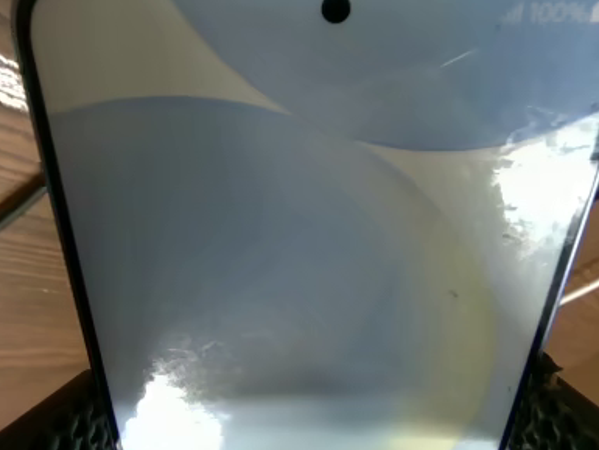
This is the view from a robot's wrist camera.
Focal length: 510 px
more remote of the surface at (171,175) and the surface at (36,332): the surface at (36,332)
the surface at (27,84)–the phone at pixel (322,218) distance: 1.7in
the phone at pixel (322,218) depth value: 2.8in
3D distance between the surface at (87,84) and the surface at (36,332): 8.1in
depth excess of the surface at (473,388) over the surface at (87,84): 1.1in
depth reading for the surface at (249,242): 2.9in
